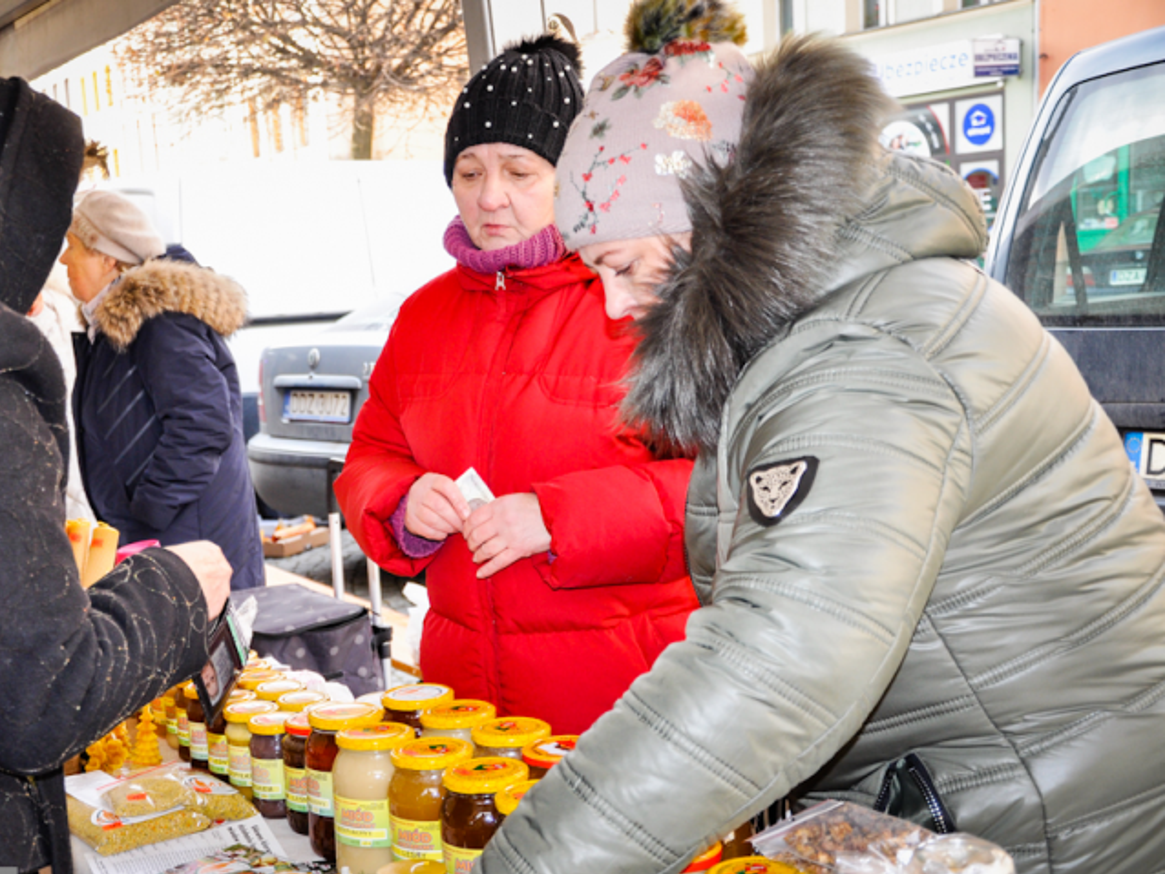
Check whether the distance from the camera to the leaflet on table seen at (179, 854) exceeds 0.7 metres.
yes

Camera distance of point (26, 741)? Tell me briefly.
Around 1.4 metres.

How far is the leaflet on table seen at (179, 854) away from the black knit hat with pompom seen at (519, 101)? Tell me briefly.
Just about 1.1 metres.

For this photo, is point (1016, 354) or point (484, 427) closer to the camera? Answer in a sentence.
Point (1016, 354) is nearer.

